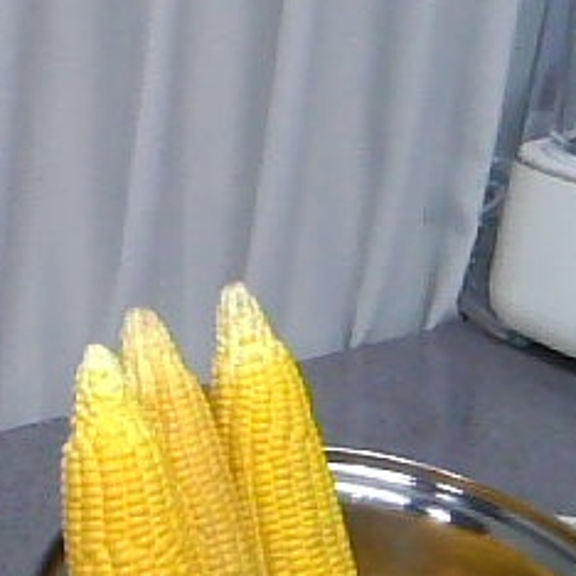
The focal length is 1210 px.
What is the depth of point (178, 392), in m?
0.483
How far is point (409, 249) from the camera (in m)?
1.043
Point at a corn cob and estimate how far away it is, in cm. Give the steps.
Position in the image: (259, 395)
Edges: (258, 521), (336, 500)
Span in pixels = √((336 - 258)² + (521 - 500)²) = 81 px
Physical span ≈ 3.3 cm
Distance = focal length × physical span / span in pixels = 1210 × 3.3 / 81 = 49.3 cm
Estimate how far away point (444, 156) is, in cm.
104.4
